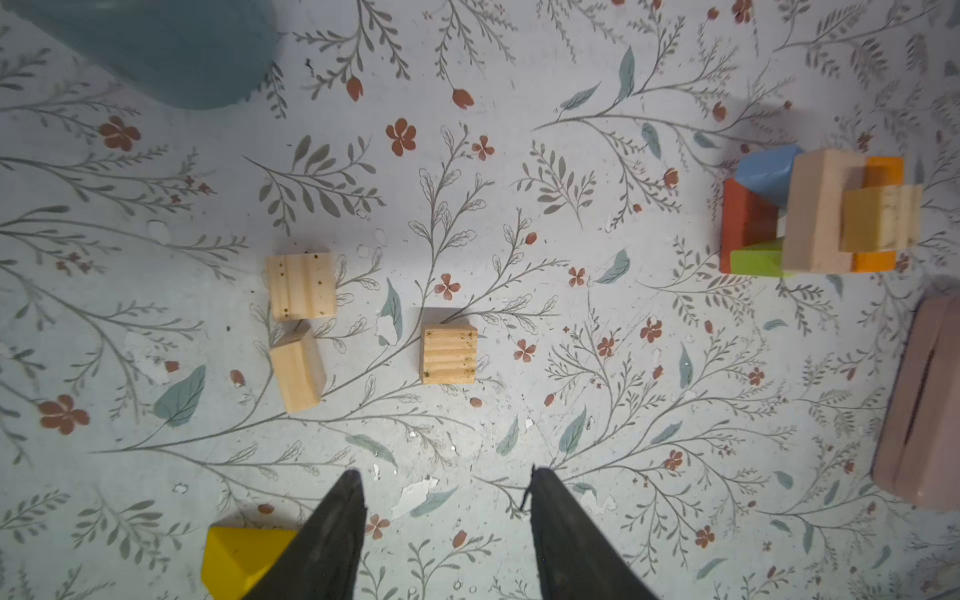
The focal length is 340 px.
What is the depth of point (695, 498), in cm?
25.7
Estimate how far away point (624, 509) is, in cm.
24.3
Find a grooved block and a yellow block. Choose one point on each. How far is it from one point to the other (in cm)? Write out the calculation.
Grooved block: pixel (448, 353), depth ~ 18.6 cm
Yellow block: pixel (233, 556), depth ~ 16.8 cm
Difference in the image plane ~ 14.1 cm
Depth difference = 18.6 - 16.8 = 1.8 cm
Straight-line distance = sqrt(difference in the image plane**2 + depth difference**2) = sqrt(14.1**2 + 1.8**2) = 14.2 cm
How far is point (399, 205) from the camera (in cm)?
18.5
